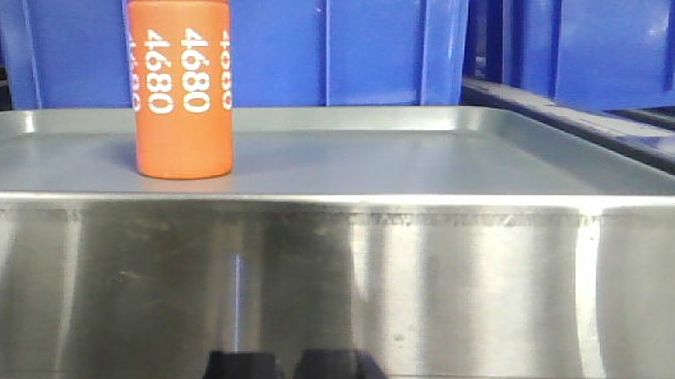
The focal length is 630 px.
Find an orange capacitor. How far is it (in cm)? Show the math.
Position in the image: (181, 82)
Opposite edges: (132, 87), (230, 84)
Apparent span = √((230 − 132)² + (87 − 84)²) = 98 px
Real span ≈ 4.4 cm
Distance = focal length × real span / apparent span = 630 × 4.4 / 98 = 28.3 cm
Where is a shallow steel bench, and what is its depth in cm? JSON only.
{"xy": [384, 282], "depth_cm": 19.2}
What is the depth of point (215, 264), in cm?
19.2
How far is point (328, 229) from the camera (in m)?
0.188
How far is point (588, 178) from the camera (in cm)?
29.2
